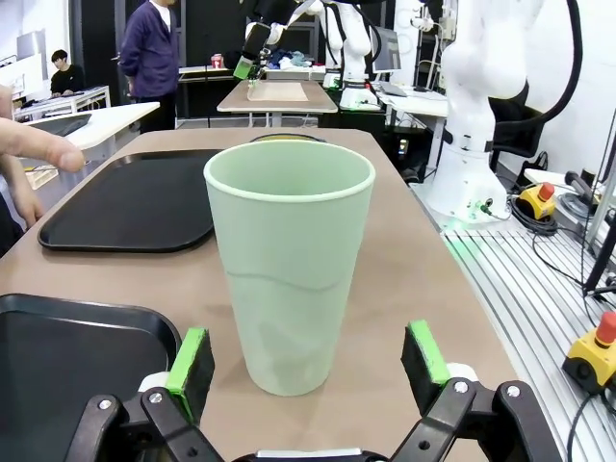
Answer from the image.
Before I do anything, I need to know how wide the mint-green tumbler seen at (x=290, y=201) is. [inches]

Around 2.8 in.

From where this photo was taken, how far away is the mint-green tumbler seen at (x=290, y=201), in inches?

Around 5.5 in.

